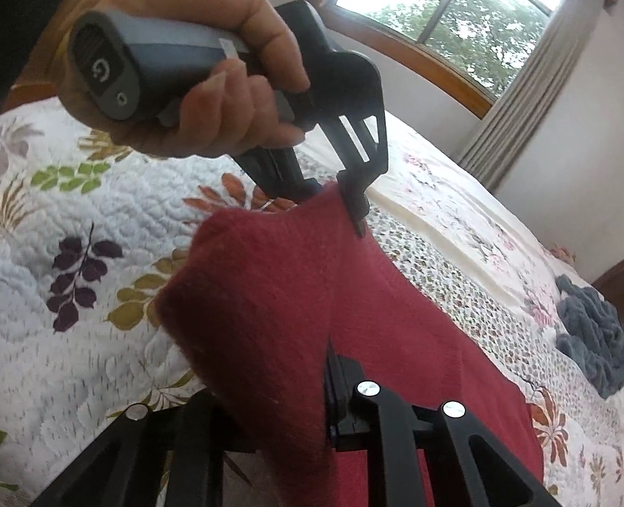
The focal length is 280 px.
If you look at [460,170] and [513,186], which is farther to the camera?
[513,186]

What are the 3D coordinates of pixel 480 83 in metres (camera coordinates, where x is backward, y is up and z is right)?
(-1.366, 1.124, 1.133)

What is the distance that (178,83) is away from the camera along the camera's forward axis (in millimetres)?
70

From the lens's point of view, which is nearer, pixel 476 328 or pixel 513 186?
pixel 476 328

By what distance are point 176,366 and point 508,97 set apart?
194.0cm

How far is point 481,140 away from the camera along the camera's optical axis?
1.413 metres

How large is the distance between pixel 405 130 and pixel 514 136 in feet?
3.481

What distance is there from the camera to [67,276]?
0.134 m

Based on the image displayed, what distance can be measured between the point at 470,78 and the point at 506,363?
5.879 feet

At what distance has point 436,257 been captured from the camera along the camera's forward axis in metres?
0.420

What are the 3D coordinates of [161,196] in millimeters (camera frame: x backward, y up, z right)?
(-226, 52, -135)

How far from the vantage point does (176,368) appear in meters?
0.137

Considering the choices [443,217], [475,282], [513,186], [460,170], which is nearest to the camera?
[475,282]

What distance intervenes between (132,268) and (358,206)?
0.195m

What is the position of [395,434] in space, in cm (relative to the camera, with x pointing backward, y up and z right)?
(-5.7, -4.4, 2.1)

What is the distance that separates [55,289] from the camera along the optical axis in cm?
12.4

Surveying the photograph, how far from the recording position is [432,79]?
1.440 metres

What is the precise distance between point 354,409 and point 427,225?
0.475 metres

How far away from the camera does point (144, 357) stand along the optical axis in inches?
5.17

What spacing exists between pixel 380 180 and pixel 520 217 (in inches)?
70.39

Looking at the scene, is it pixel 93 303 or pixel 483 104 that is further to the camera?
pixel 483 104

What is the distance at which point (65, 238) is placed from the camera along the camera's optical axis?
5.84 inches

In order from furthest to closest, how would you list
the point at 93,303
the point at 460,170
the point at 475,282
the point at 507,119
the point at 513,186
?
the point at 513,186 > the point at 507,119 > the point at 460,170 > the point at 475,282 > the point at 93,303
